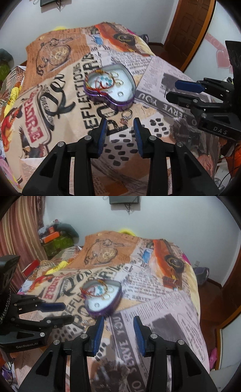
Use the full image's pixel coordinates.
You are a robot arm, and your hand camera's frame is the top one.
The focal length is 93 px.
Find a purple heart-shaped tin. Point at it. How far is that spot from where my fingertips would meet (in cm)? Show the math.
Where the fingertips would meet: at (120, 121), depth ≈ 13.1 cm
Purple heart-shaped tin: at (110, 89), depth ≈ 17.2 cm
Ahead = object depth - fingertip depth = 17.2 - 13.1 = 4.1 cm
Right of the fingertips ≈ -1.8 cm
Down from the fingertips ≈ -5.0 cm
Total distance = sqrt(ahead^2 + right^2 + down^2) = sqrt(4.1^2 + (-1.8)^2 + (-5.0)^2) = 6.7 cm
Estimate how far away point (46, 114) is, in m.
0.16
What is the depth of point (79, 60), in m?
0.24
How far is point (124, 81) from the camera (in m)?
0.19
